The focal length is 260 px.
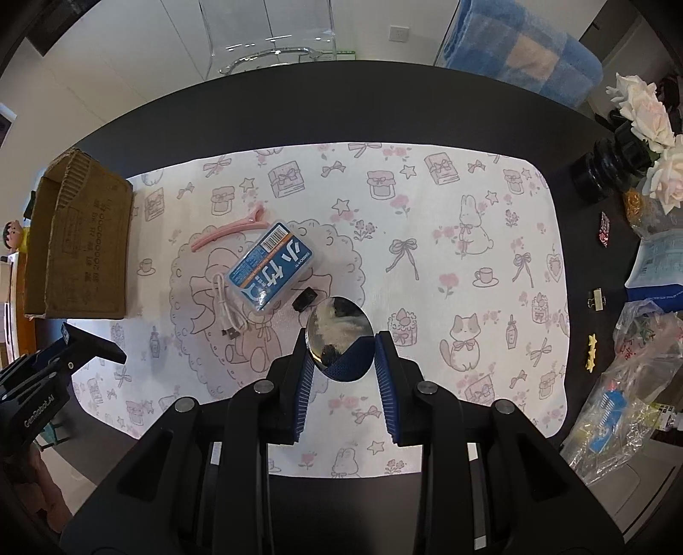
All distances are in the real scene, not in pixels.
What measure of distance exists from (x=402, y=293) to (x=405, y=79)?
310 millimetres

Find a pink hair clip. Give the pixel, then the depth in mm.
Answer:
[226, 233], 266 mm

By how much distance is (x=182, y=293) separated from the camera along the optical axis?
10.35 inches

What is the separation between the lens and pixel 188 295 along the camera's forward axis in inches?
10.34

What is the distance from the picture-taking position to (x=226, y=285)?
0.264 meters

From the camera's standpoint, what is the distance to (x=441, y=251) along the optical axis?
268 millimetres

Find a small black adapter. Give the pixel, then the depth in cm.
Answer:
(304, 298), 24.3 cm

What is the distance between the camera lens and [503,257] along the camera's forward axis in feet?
0.876

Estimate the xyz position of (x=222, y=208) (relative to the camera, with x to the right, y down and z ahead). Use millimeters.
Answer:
(-138, -72, 277)

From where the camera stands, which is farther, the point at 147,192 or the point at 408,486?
the point at 147,192

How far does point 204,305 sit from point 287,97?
291 mm

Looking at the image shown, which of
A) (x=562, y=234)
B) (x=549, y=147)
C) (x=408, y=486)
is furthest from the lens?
(x=549, y=147)

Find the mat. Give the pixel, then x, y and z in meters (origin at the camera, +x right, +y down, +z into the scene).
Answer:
[427,239], at (0.091, -0.033, 0.270)

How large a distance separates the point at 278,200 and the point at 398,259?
0.473 ft

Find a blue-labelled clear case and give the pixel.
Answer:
[271,269]

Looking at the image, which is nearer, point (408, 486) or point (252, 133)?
point (408, 486)

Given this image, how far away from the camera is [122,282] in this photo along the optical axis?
0.256m

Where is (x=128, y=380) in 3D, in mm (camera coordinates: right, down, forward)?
(-291, 149, 246)

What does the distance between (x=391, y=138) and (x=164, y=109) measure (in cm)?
38.0

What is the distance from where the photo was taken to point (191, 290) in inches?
10.36

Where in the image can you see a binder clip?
[598,299]

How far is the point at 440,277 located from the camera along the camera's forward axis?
0.867 ft

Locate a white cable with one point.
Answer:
[224,310]
